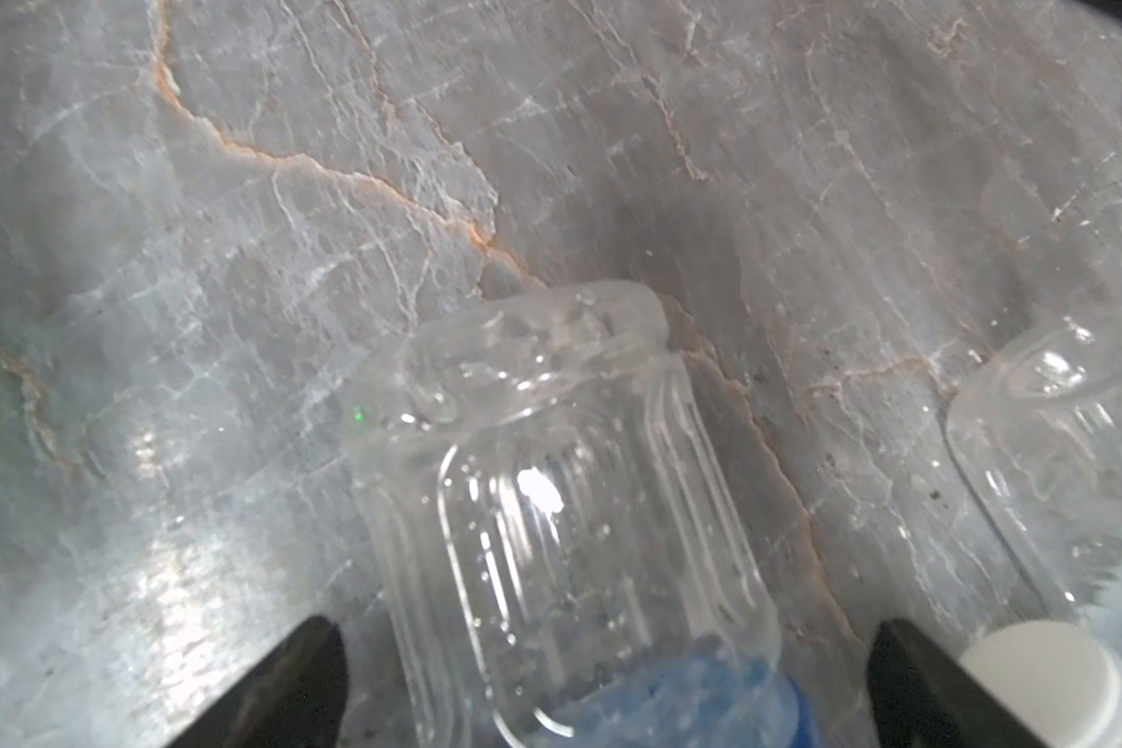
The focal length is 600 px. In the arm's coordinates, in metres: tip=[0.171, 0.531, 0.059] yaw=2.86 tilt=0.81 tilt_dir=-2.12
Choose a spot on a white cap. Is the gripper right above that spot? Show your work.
White cap: at (1052, 675)
Spot straight below the gripper: (548, 596)
Error right in the picture ≈ 0.101 m
Error up in the picture ≈ -0.015 m
Picture right, in the arm's axes = (cos(yaw), sin(yaw)) = (cos(2.86), sin(2.86)) = (-0.961, 0.278)
Picture up, in the arm's axes = (-sin(yaw), cos(yaw)) = (-0.278, -0.961)
Move = error right · picture right + error up · picture up = 0.101 · (-0.961, 0.278) + (-0.015) · (-0.278, -0.961) = (-0.093, 0.042) m
New position = tip + move = (0.171, 0.531) + (-0.093, 0.042) = (0.078, 0.573) m
Length of the move = √((-0.093)² + 0.042²) = 0.102 m
Lined up (within 0.02 m)? 0.102 ≥ 0.02, so no
